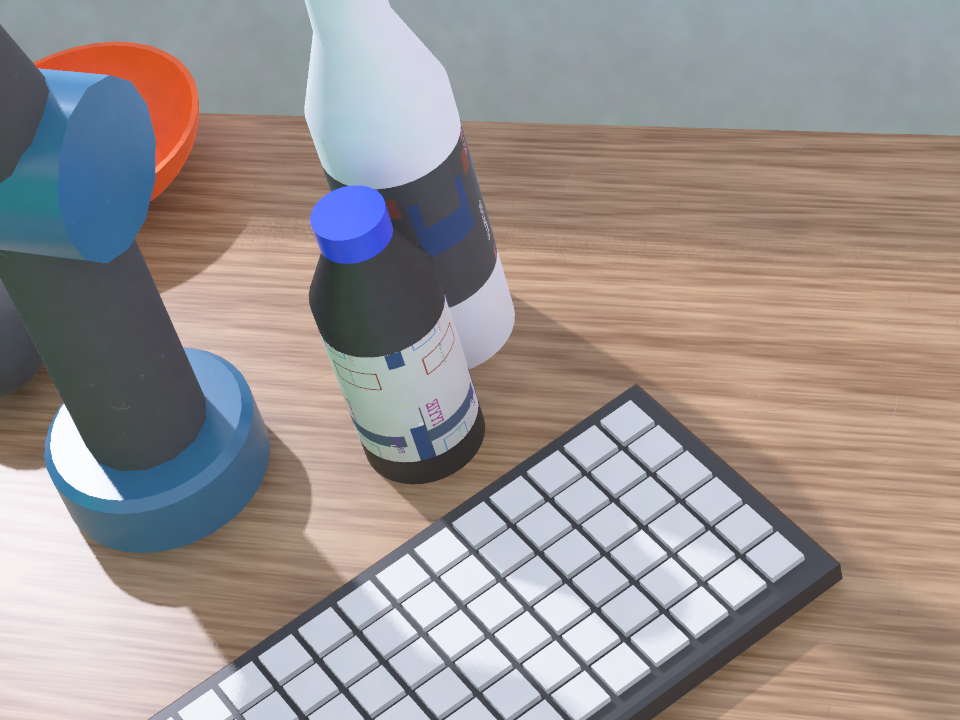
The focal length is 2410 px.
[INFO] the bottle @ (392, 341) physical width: 52 millimeters
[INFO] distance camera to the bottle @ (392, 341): 951 millimeters
